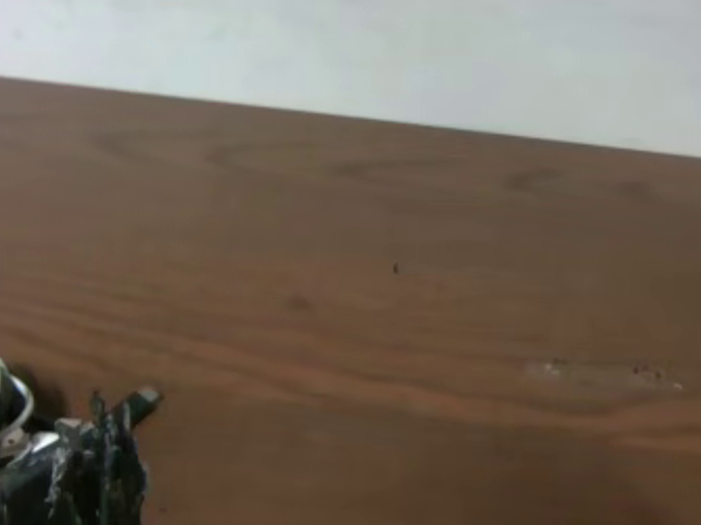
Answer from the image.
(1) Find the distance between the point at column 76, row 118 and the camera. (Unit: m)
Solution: 0.613
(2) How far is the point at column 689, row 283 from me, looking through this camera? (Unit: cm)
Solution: 40.9
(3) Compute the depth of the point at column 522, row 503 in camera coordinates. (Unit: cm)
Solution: 28.2
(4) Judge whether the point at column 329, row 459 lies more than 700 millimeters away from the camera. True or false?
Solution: False
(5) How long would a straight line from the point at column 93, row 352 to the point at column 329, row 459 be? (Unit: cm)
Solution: 14.0
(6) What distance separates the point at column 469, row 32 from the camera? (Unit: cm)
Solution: 56.0
